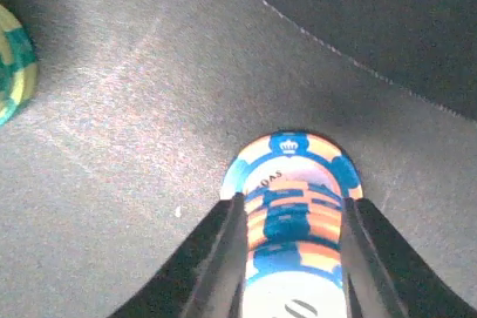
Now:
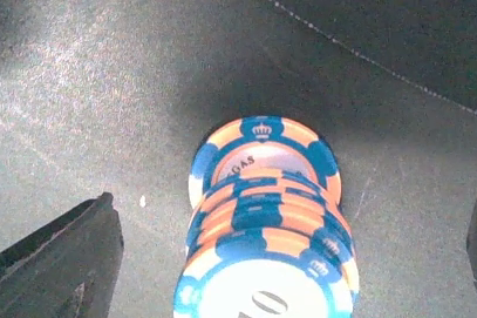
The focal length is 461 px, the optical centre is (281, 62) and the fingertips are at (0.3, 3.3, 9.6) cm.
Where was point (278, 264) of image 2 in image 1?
[311, 276]
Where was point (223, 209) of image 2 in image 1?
[254, 218]
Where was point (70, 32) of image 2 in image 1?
[115, 57]
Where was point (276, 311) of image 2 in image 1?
[306, 317]
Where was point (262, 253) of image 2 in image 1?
[297, 266]
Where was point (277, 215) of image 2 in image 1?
[305, 223]
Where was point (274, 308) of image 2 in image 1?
[305, 314]
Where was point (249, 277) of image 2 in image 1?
[282, 286]
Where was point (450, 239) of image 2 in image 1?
[467, 249]
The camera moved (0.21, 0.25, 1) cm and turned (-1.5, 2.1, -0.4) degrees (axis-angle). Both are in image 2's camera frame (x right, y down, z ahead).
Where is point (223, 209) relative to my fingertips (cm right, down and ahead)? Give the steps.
Same point in image 1: (254, 218)
Lens distortion: small
With the camera's turn undone = (254, 218) rotated by (1.5, -2.1, 0.4) degrees = (236, 205)
Parallax in x = 236 - 223 = 13 px
Pixels from centre = 236 - 281 = -45 px
Depth = (focal length * move right - pixels from centre * move ahead) / parallax = (461 * 0.21 - (-45) * 1) / 13 = (96.81 - (-45)) / 13 = 141.81 / 13 = 10.9 cm
Right of the camera = (x - centre x) * depth / focal length = (223 - 281) * 10.9 / 461 = -1.4 cm
Down from the camera = (y - centre y) * depth / focal length = (209 - 62) * 10.9 / 461 = 3.5 cm
From the fingertips = (right, down, depth) - fingertips = (-1.4, 3.5, 10.9) - (0.3, 3.3, 9.6) = (-1.7, 0.2, 1.3) cm
Between the fingers? maybe
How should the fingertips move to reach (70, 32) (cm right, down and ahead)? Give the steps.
Same point in image 1: (115, 57)
Lens distortion: small
With the camera's turn undone = (115, 57) rotated by (1.5, -2.1, 0.4) degrees = (96, 44)
Parallax in x = 96 - 70 = 26 px
Pixels from centre = 96 - 281 = -185 px
Depth = (focal length * move right - pixels from centre * move ahead) / parallax = (461 * 0.21 - (-185) * 1) / 26 = (96.81 - (-185)) / 26 = 281.81 / 26 = 10.8 cm
Right of the camera = (x - centre x) * depth / focal length = (70 - 281) * 10.8 / 461 = -4.9 cm
Down from the camera = (y - centre y) * depth / focal length = (32 - 62) * 10.8 / 461 = -0.7 cm
From the fingertips = (right, down, depth) - fingertips = (-4.9, -0.7, 10.8) - (0.3, 3.3, 9.6) = (-5.2, -4.0, 1.2) cm
Between the fingers? no
